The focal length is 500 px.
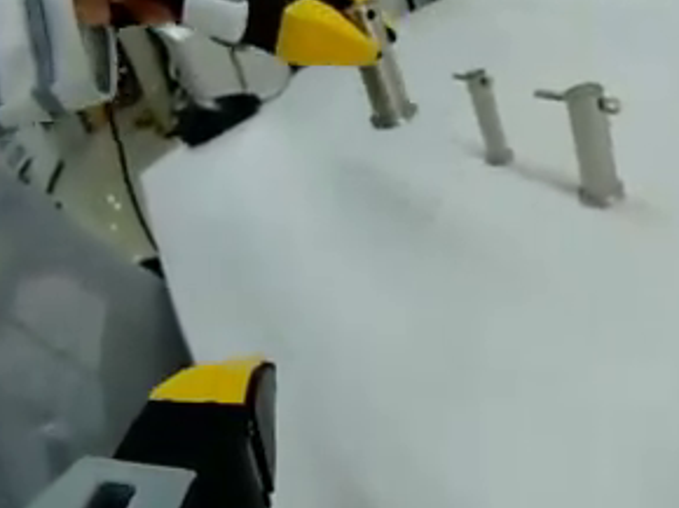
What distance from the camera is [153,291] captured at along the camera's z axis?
0.373 metres

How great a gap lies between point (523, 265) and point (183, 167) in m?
0.428

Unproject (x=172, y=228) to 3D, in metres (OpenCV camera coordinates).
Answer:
(-0.155, -0.016, 0.438)

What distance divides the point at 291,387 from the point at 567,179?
0.191 m

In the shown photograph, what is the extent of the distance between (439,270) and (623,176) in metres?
0.117

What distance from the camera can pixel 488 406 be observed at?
18.6 centimetres

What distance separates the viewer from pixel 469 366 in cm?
20.4

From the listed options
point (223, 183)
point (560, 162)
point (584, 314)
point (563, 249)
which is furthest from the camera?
point (223, 183)

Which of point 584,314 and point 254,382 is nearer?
point 254,382

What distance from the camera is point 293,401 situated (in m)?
0.234

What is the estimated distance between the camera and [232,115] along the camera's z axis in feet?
1.922

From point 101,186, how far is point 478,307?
366.7cm

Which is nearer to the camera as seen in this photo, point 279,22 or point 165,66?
point 279,22

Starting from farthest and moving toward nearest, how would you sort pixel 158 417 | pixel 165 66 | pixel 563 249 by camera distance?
pixel 165 66 → pixel 563 249 → pixel 158 417

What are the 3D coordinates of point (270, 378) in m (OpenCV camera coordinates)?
(-0.019, 0.031, 0.122)

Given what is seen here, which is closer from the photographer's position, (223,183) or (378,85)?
(378,85)

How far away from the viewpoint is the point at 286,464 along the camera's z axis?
209 mm

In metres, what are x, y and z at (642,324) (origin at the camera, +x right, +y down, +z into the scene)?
(0.120, 0.034, 0.175)

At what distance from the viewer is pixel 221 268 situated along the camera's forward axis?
352 millimetres

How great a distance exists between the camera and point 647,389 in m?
0.155

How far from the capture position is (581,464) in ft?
0.490

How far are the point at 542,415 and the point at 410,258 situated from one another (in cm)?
12.3

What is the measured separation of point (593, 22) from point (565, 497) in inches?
18.19
